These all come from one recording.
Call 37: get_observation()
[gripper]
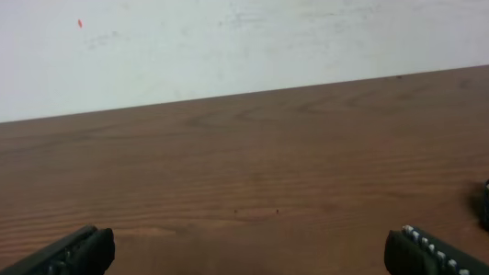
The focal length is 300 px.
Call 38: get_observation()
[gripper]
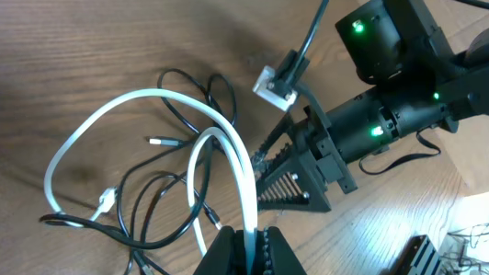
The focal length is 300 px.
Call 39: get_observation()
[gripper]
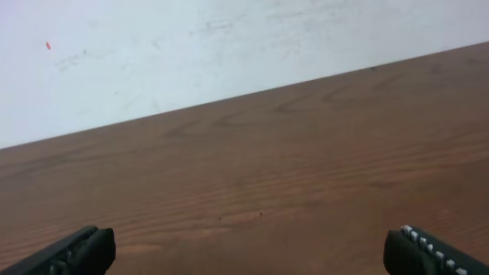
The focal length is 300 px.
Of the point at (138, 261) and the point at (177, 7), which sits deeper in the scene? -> point at (177, 7)
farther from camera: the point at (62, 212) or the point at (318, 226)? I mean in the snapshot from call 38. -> point at (318, 226)
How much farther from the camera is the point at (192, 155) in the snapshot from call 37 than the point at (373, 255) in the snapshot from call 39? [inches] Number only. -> 7.0
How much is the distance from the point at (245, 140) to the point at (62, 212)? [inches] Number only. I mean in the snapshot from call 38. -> 9.4
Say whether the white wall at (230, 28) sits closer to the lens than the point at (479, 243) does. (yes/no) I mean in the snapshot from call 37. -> no
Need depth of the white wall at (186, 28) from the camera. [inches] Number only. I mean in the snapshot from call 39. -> 21.8
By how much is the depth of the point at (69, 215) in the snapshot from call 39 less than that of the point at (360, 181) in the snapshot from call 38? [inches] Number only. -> 6.1
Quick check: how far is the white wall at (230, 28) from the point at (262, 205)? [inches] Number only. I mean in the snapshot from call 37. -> 14.2
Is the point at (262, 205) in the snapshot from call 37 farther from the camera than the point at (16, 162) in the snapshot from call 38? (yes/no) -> yes
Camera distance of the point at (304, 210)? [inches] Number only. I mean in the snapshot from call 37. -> 13.0
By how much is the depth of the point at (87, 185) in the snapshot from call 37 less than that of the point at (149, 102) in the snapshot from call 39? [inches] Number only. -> 8.0
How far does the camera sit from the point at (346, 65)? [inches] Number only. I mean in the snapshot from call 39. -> 25.2
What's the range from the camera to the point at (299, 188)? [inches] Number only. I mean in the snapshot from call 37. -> 14.2
